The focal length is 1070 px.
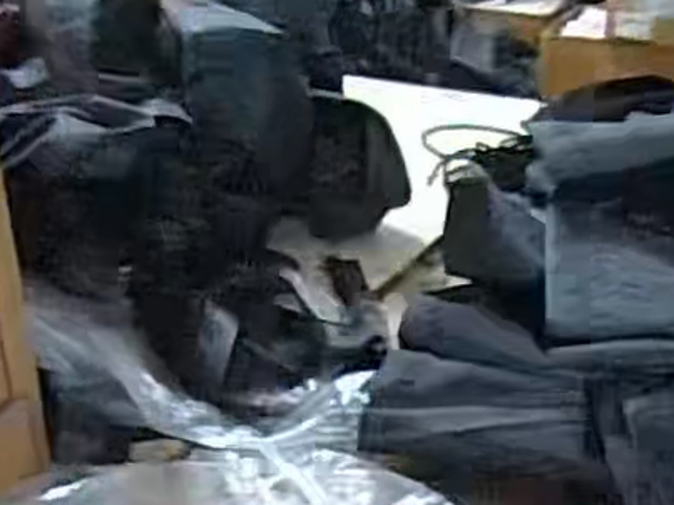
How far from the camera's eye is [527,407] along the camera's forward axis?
0.680 metres

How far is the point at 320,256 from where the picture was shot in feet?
3.154

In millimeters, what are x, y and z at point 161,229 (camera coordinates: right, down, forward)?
(-132, -17, 793)

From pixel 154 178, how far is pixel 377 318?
0.667 feet

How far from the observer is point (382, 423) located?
27.05 inches

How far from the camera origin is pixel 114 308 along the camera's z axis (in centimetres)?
76.2

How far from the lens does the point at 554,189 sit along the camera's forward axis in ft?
2.412

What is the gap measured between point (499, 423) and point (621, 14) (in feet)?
5.511

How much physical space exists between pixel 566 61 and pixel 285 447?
5.348ft

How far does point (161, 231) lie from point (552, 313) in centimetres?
29.5

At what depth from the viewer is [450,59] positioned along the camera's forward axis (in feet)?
7.956

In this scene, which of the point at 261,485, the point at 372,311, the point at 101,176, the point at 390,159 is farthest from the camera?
the point at 390,159

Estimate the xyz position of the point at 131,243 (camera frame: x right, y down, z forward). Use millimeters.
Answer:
(-150, -7, 768)

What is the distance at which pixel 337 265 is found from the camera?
3.094ft

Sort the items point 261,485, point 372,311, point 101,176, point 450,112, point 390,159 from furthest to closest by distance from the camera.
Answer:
1. point 450,112
2. point 390,159
3. point 372,311
4. point 101,176
5. point 261,485

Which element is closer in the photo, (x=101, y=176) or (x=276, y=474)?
(x=276, y=474)

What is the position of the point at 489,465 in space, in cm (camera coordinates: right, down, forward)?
(9.4, 13.4, 68.0)

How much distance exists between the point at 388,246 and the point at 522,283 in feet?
0.830

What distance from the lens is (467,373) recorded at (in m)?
0.690

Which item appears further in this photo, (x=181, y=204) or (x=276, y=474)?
(x=181, y=204)

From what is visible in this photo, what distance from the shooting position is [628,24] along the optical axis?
2188 mm

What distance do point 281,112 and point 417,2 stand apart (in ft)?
5.119
